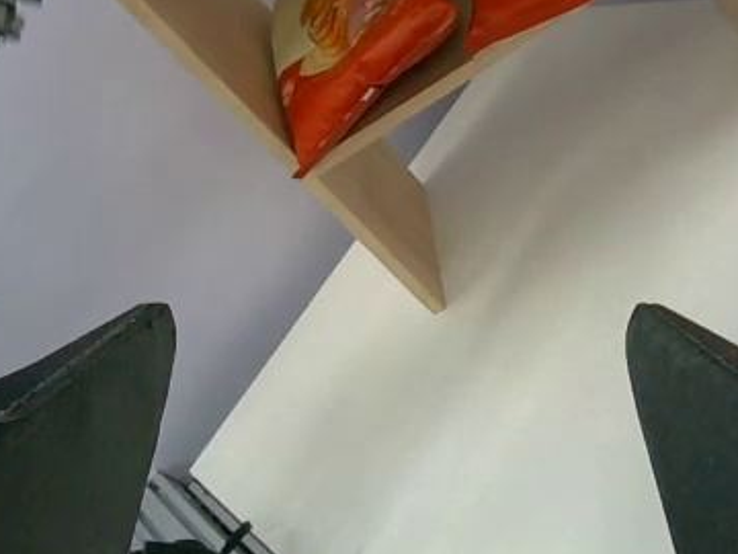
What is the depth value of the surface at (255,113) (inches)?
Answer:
It's roughly 24.9 in from the lens.
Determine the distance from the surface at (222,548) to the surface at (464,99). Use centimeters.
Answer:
Around 58.6 cm.
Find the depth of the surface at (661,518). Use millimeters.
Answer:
Depth: 532 mm.
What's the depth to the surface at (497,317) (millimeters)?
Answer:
737 mm from the camera.
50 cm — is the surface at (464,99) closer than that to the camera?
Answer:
No.
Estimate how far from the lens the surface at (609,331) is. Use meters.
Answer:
The surface at (609,331) sits about 0.646 m away.
